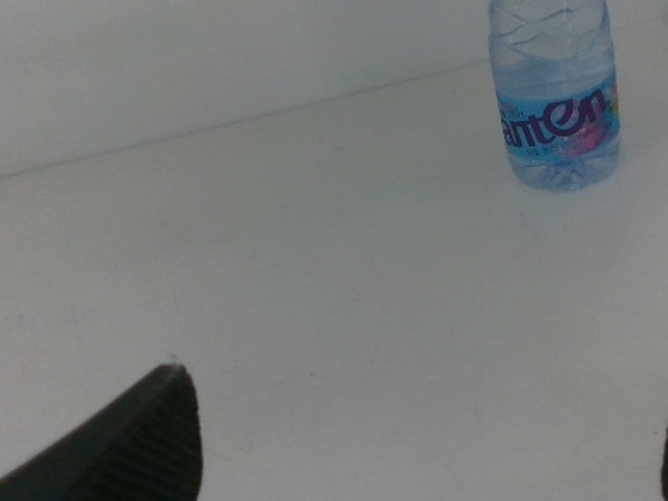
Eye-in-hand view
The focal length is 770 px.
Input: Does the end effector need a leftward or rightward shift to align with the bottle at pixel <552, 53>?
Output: To grasp the bottle at pixel <552, 53>, the jaws have to slide right.
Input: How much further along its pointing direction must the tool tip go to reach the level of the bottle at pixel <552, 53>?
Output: Along the gripper's pointing direction, the bottle at pixel <552, 53> lies ahead of the fingertips by 0.301m.
